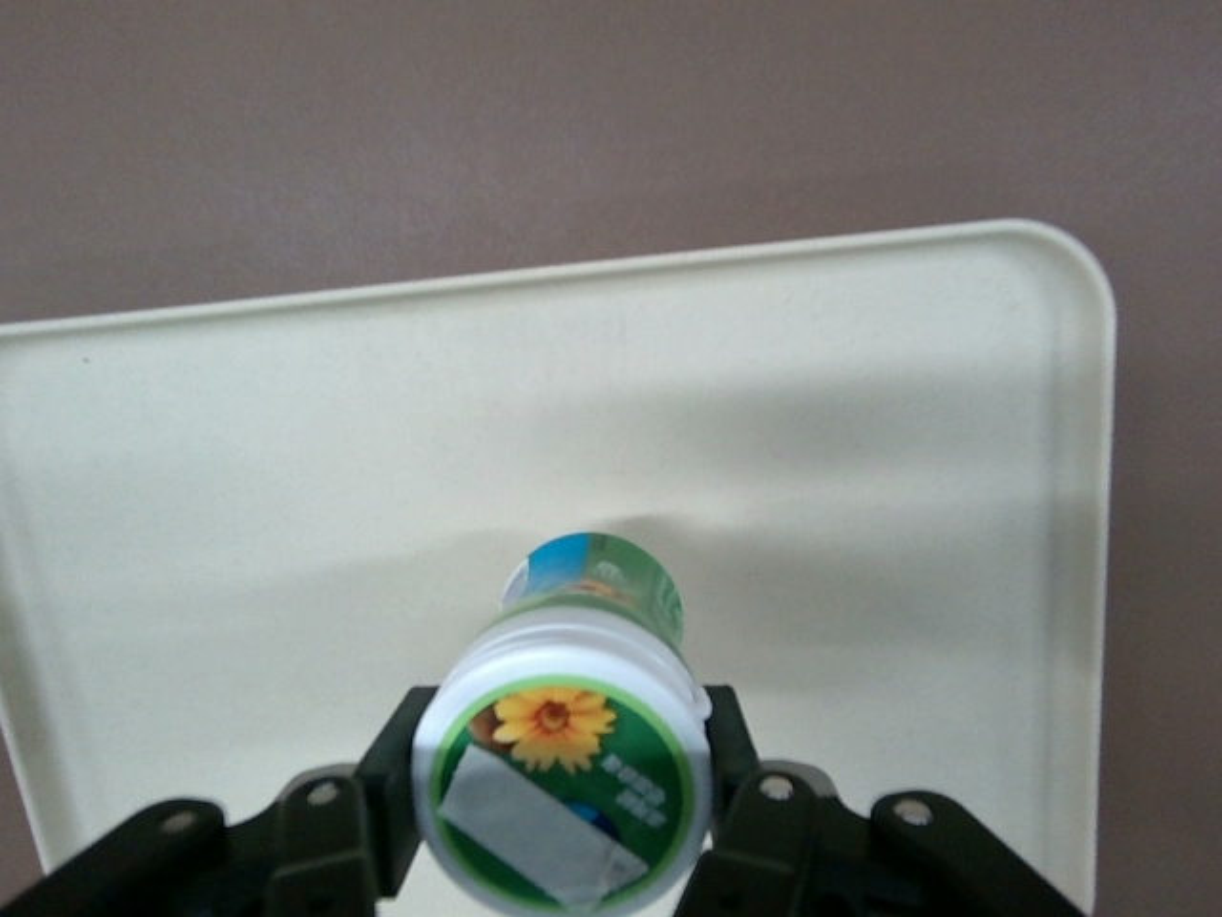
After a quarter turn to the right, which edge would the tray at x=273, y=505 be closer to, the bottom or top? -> top
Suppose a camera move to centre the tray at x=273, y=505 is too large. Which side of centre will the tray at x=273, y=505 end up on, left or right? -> right
